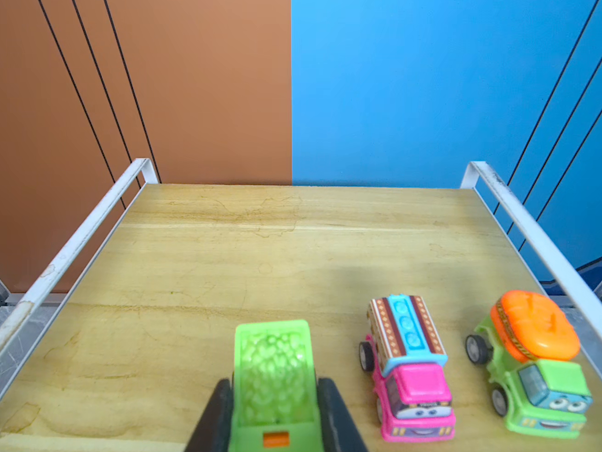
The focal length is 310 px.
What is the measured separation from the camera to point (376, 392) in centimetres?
15.2

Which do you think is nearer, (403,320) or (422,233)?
(403,320)

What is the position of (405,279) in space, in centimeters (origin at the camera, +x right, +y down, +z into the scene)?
(6.5, 3.1, 20.2)

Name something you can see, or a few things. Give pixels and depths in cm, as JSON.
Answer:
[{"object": "green-bed truck", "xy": [272, 362], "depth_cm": 8.8}, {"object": "pink truck", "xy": [409, 380], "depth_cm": 12.8}]

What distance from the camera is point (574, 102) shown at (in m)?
0.415

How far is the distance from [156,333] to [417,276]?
16.1cm

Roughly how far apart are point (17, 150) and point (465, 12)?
0.604m

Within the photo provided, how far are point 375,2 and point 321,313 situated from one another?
1.040ft

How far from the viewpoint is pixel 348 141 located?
433 millimetres

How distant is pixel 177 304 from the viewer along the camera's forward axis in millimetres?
184

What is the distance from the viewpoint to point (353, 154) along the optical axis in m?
0.445

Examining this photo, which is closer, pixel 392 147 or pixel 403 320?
pixel 403 320

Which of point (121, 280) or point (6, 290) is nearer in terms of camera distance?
point (121, 280)

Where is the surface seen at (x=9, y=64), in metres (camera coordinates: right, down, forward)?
(-0.357, -0.186, 0.345)

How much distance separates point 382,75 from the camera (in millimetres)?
380

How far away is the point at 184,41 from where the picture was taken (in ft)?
1.126

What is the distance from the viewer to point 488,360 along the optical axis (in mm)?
159

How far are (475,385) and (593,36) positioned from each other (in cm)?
41.8
